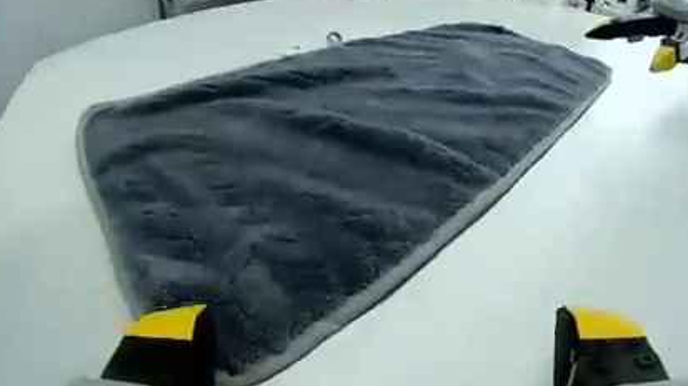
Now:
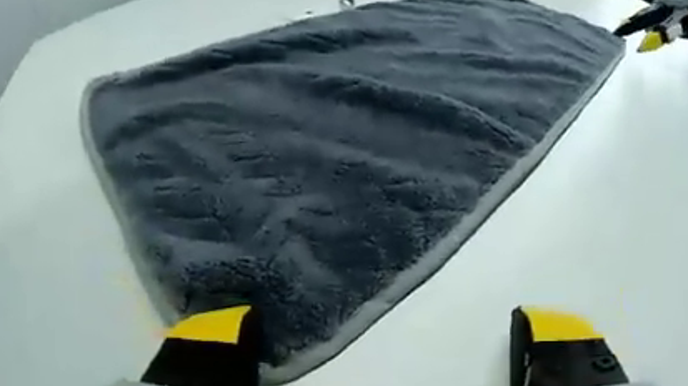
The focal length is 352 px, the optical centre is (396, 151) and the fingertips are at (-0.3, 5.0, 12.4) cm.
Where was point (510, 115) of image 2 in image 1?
[477, 149]
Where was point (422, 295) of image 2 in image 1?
[371, 318]
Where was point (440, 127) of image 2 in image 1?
[406, 161]
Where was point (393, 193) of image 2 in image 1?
[351, 224]
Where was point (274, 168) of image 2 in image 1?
[246, 198]
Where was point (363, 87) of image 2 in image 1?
[334, 123]
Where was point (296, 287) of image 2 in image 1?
[255, 304]
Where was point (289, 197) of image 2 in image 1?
[256, 224]
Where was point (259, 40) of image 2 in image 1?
[244, 76]
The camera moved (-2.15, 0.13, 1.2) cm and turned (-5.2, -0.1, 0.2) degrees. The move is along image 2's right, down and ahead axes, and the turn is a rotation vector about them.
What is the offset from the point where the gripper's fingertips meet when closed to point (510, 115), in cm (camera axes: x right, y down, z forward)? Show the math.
Match in image 1: (477, 149)
Lens distortion: too large to triangulate
Estimated depth ≈ 24.2 cm
Right of the camera ≈ 8.2 cm
Down from the camera ≈ -2.5 cm
From the fingertips = (right, down, depth) - fingertips = (8.2, -2.5, 24.2) - (-0.3, 5.0, 12.4) = (8.5, -7.5, 11.8) cm
If I closed now, would that point be between the fingertips? no
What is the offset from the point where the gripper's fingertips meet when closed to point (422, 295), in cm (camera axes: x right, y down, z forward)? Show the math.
Match in image 1: (371, 318)
Lens distortion: too large to triangulate
Estimated depth ≈ 13.4 cm
Right of the camera ≈ 1.0 cm
Down from the camera ≈ 5.9 cm
From the fingertips = (right, down, depth) - fingertips = (1.0, 5.9, 13.4) - (-0.3, 5.0, 12.4) = (1.3, 0.9, 1.0) cm
If I closed now, would that point be between the fingertips? maybe
